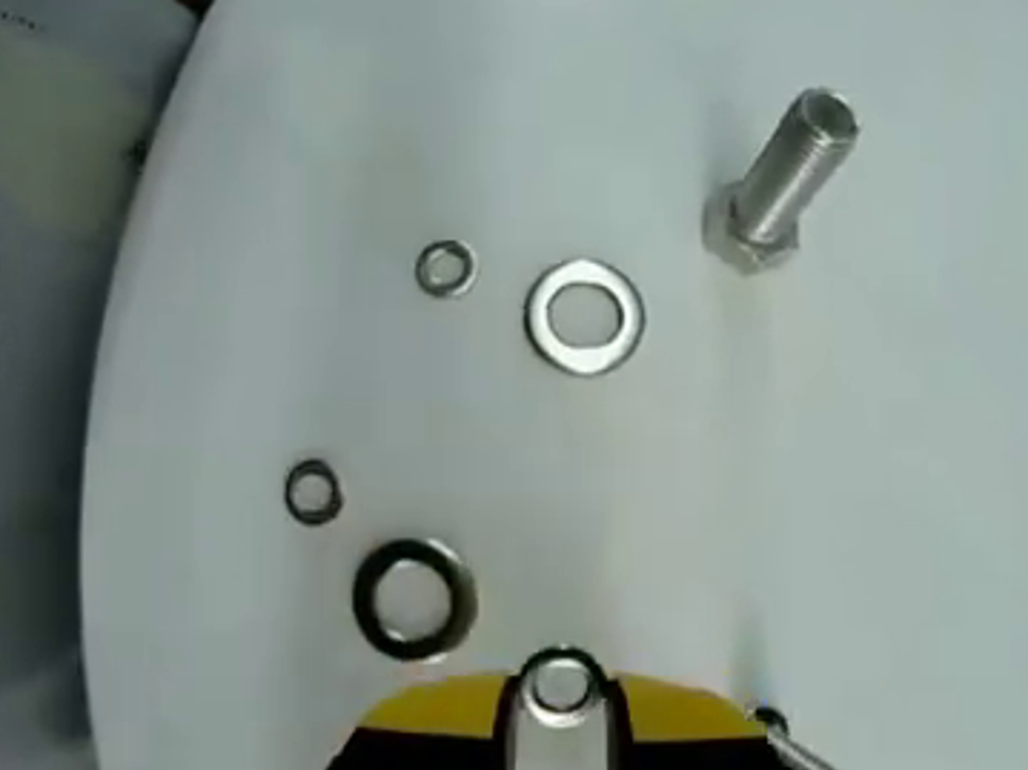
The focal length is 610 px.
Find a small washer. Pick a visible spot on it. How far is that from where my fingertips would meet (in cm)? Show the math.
Where the fingertips would meet: pixel (554, 691), depth ~ 12.5 cm
Small washer: pixel (588, 359), depth ~ 17.7 cm
Ahead = object depth - fingertip depth = 17.7 - 12.5 = 5.2 cm
Right of the fingertips ~ 1.1 cm
Down from the fingertips ~ -7.8 cm
Distance = sqrt(ahead**2 + right**2 + down**2) = sqrt(5.2**2 + 1.1**2 + (-7.8)**2) = 9.4 cm
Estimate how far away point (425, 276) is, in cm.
18.2
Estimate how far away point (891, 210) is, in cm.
19.4
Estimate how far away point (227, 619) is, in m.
0.16
